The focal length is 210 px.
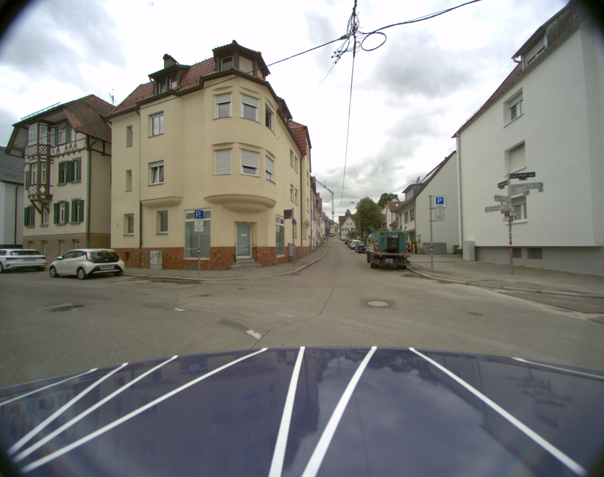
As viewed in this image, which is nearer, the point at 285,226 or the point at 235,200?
the point at 235,200

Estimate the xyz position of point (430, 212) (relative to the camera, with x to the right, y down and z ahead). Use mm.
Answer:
(6124, -1341, 10162)

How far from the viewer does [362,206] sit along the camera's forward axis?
5187cm

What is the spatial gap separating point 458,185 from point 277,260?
1461 cm

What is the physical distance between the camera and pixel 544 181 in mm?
9650

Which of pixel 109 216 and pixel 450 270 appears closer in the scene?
pixel 450 270

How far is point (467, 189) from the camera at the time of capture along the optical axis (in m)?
15.2

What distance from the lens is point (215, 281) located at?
9.82 metres

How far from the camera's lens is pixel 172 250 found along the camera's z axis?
12755 millimetres

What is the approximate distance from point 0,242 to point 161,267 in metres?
21.1

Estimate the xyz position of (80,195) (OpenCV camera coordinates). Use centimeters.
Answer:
(-1687, -347, 1610)

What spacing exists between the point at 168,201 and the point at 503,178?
19.3 meters

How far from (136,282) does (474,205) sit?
20671 millimetres

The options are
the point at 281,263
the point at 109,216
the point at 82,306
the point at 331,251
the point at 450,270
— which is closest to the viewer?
the point at 82,306

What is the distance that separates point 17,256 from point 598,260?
28.6 m

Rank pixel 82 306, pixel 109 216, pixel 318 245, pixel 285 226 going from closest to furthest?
pixel 82 306 < pixel 285 226 < pixel 109 216 < pixel 318 245

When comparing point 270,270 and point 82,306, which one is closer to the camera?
point 82,306

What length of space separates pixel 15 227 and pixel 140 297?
1030 inches

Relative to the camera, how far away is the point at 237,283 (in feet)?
30.3

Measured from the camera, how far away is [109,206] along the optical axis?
56.6 feet

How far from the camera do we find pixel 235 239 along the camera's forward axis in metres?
12.1

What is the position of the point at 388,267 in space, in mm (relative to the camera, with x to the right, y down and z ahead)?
(4722, 1439, 11720)

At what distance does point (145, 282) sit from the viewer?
9998mm
